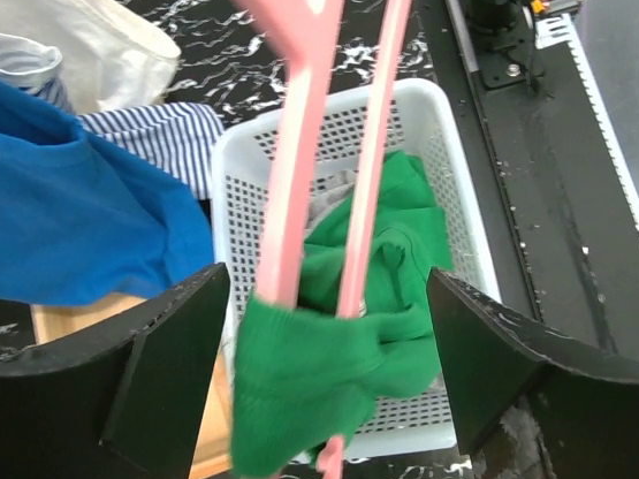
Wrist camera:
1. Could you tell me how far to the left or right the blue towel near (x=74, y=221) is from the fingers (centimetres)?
26.5cm to the left.
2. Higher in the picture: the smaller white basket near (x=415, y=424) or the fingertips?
The fingertips.
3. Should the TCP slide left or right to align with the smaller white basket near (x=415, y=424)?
Right.
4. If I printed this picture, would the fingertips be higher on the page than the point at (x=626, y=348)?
Yes.
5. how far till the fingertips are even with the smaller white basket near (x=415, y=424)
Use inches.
1.6in.
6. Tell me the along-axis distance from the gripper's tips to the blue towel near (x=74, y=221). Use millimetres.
211mm.
